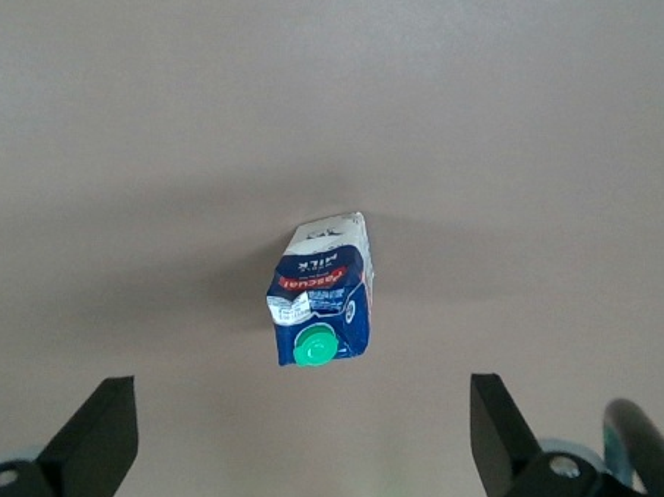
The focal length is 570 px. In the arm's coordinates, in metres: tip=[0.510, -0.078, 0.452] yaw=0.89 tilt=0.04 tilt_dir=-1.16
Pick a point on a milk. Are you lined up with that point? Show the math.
Milk: pixel (324, 308)
Where the gripper would land: (333, 171)
Error right in the image ≈ -0.005 m
Error up in the image ≈ -0.078 m
Image right, in the arm's axes = (cos(yaw), sin(yaw)) = (cos(0.89), sin(0.89)) = (0.629, 0.777)
Image up, in the arm's axes = (-sin(yaw), cos(yaw)) = (-0.777, 0.629)
Move = error right × image right + error up × image up = -0.005 × (0.629, 0.777) + (-0.078) × (-0.777, 0.629) = (0.057, -0.053) m
Target = tip + move = (0.510, -0.078) + (0.057, -0.053) = (0.567, -0.131) m
Length of the move = √(0.057² + (-0.053)²) = 0.078 m
Lined up (within 0.02 m)? 0.078 ≥ 0.02, so no
